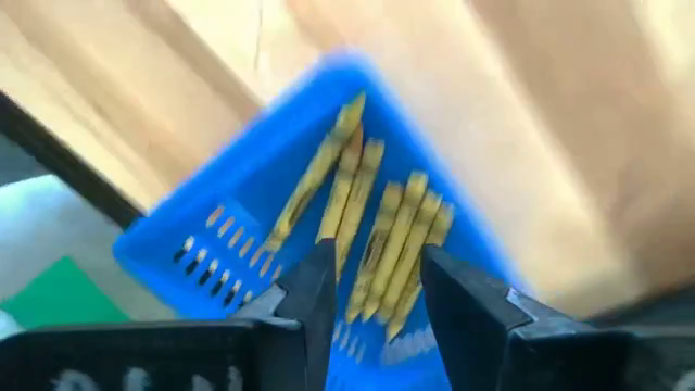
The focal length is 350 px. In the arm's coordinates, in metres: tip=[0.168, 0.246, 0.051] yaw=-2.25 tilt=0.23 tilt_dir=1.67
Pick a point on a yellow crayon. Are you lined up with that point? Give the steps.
Yellow crayon: at (392, 196)
Going straight down, the gripper lands at: (399, 173)
Gap right in the image ≈ -0.002 m
Gap up in the image ≈ -0.010 m
Image right, in the arm's axes = (cos(yaw), sin(yaw)) = (cos(-2.25), sin(-2.25)) = (-0.628, -0.778)
Image up, in the arm's axes = (-sin(yaw), cos(yaw)) = (0.778, -0.628)
Move = gap right × image right + gap up × image up = -0.002 × (-0.628, -0.778) + (-0.010) × (0.778, -0.628) = (-0.007, 0.008) m
Goal = tip + move = (0.168, 0.246) + (-0.007, 0.008) = (0.161, 0.254) m
Length of the move = √((-0.007)² + 0.008²) = 0.011 m
Lined up (within 0.02 m)? 0.011 < 0.02, so yes
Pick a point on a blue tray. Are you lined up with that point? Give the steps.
Blue tray: at (266, 150)
Going straight down, the gripper lands at: (399, 173)
Gap right in the image ≈ -0.055 m
Gap up in the image ≈ 0.014 m
Image right, in the arm's axes = (cos(yaw), sin(yaw)) = (cos(-2.25), sin(-2.25)) = (-0.628, -0.778)
Image up, in the arm's axes = (-sin(yaw), cos(yaw)) = (0.778, -0.628)
Move = gap right × image right + gap up × image up = -0.055 × (-0.628, -0.778) + 0.014 × (0.778, -0.628) = (0.045, 0.034) m
Goal = tip + move = (0.168, 0.246) + (0.045, 0.034) = (0.213, 0.280) m
Length of the move = √(0.045² + 0.034²) = 0.056 m
Lined up (within 0.02 m)? 0.056 ≥ 0.02, so no
